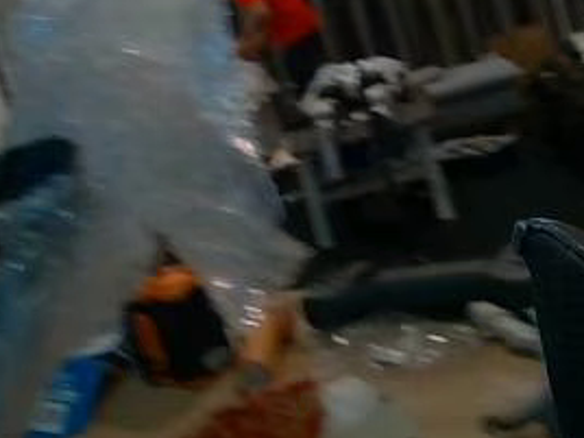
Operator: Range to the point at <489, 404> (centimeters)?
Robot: 57.3 cm.
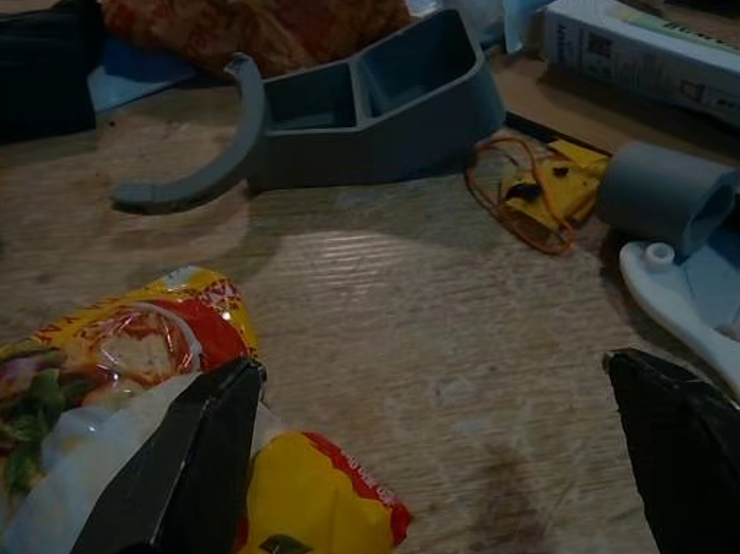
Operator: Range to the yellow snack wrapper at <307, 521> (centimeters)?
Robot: 10.6 cm.
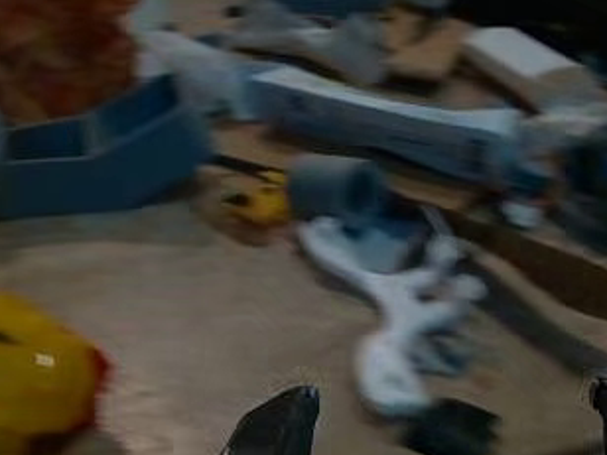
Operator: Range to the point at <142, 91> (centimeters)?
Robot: 37.4 cm.
